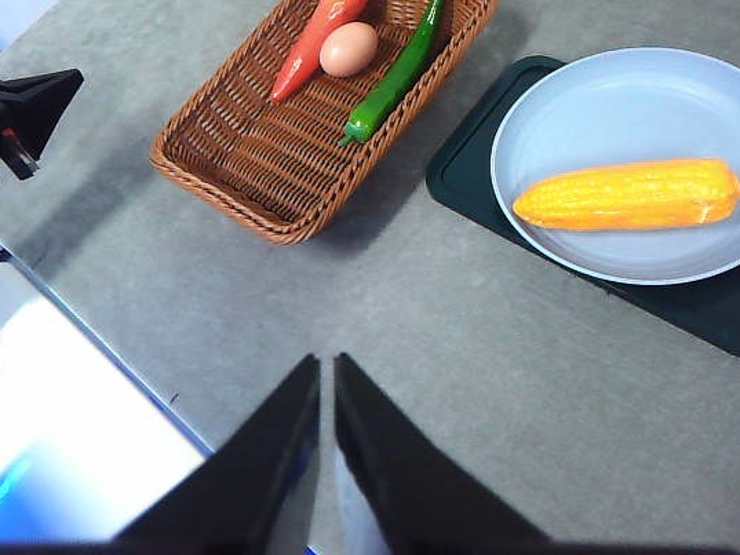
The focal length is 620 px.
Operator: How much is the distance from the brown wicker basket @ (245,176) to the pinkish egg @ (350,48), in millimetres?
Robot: approx. 147 mm
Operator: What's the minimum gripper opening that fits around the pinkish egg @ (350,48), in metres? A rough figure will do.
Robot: approx. 0.05 m
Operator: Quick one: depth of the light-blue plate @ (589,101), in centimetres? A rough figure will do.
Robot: approx. 49 cm
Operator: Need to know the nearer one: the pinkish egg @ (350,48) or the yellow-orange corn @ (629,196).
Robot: the yellow-orange corn
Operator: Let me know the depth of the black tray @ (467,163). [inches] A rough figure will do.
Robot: approx. 20 in
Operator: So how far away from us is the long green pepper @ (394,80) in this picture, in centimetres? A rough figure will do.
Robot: approx. 52 cm
